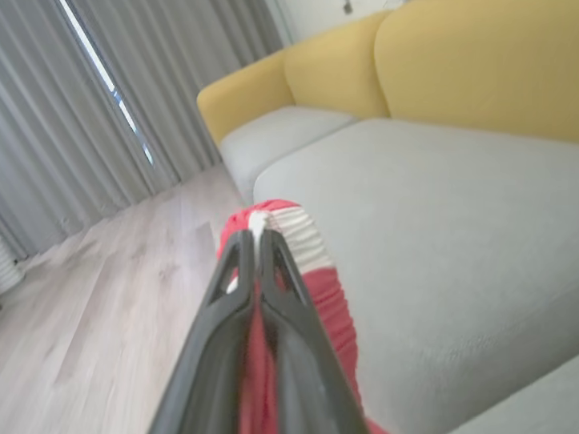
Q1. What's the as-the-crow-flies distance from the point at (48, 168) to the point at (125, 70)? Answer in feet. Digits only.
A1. 3.5

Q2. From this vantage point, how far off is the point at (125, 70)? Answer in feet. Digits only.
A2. 10.2

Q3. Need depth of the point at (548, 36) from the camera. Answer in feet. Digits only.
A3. 2.6

